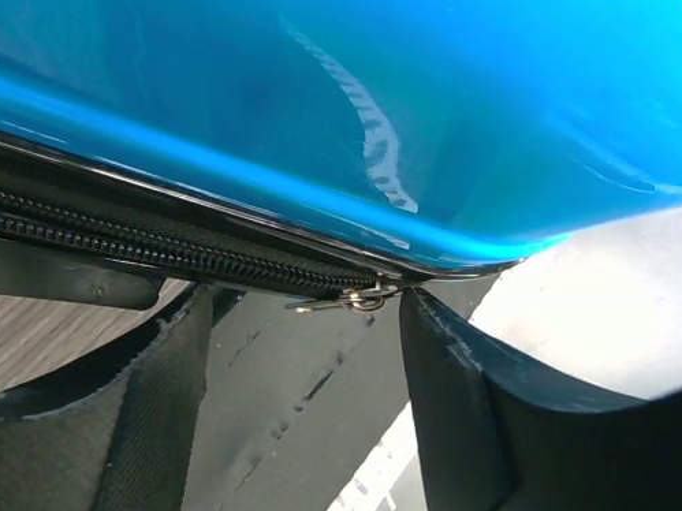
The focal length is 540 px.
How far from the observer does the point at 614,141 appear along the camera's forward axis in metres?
0.076

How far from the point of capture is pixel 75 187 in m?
0.092

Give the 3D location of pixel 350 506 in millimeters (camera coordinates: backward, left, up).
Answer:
(-267, -5, -123)

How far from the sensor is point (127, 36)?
64 mm

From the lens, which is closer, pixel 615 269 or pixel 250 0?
pixel 250 0

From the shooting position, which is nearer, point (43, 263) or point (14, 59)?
point (14, 59)

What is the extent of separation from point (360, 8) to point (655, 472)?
0.055 m

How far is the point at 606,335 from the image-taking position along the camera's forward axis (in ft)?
1.207

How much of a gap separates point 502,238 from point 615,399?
1.46 inches

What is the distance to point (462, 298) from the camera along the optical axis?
30.7cm

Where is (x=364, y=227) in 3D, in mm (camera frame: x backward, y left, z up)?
(-100, -4, 5)

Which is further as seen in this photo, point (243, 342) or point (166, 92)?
point (243, 342)

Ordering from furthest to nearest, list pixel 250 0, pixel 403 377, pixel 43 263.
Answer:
pixel 403 377, pixel 43 263, pixel 250 0

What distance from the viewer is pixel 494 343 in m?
0.105

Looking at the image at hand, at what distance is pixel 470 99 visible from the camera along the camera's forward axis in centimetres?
7.1

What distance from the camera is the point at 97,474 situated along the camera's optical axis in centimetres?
7.1

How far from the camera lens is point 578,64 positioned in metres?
0.065

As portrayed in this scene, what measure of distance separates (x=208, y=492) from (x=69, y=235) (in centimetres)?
17.2

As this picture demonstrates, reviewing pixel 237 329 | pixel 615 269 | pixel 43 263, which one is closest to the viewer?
pixel 43 263

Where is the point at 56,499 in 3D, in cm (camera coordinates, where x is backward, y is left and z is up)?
(-6.0, 3.2, -2.8)

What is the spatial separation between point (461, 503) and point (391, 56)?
7.6 centimetres
